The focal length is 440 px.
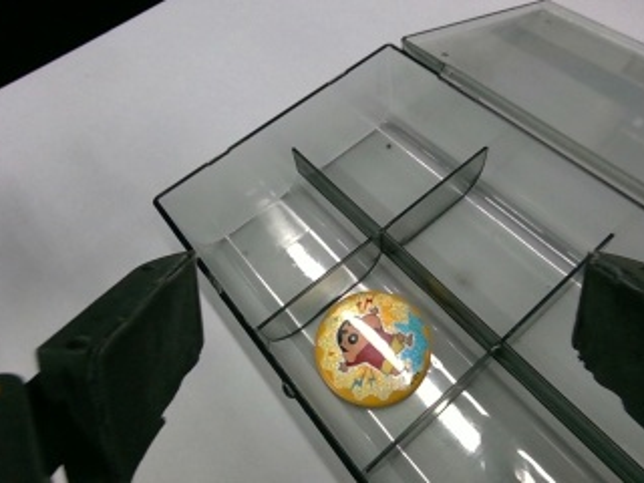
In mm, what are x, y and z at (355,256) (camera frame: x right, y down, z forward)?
(14, 6, 183)

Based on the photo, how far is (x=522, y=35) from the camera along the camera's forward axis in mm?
244

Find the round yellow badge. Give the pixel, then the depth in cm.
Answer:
[373, 349], 16.2 cm

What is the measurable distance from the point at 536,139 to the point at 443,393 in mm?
99

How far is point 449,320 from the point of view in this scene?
0.544 ft

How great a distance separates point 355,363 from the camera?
0.528 ft

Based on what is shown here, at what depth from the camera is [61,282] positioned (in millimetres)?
214

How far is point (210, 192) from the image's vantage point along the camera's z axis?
0.598ft

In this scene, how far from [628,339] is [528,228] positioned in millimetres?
115

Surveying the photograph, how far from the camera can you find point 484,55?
239 mm

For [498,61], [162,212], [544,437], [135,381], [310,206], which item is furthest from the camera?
[498,61]

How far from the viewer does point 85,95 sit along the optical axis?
285 millimetres

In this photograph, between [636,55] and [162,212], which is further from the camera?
[636,55]

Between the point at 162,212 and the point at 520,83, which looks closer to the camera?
the point at 162,212

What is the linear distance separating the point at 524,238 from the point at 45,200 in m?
0.244

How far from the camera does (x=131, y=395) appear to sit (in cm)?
6.8

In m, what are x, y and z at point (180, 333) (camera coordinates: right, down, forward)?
(-0.026, 0.017, 0.083)

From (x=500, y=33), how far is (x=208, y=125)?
0.177 metres
